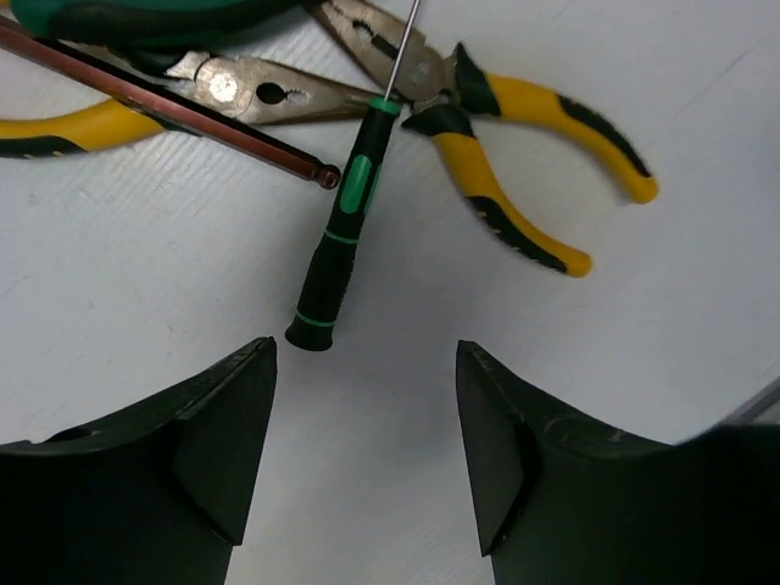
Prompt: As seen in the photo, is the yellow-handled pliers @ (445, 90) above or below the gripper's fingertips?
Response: above

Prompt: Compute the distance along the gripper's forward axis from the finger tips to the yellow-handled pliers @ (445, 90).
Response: 3.2 in

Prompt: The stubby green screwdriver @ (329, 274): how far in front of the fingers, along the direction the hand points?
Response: 1.5 in

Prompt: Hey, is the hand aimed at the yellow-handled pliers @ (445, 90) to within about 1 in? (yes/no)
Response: no

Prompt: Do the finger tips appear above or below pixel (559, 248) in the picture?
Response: below

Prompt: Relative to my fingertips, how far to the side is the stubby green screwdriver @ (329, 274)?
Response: 0.6 in left

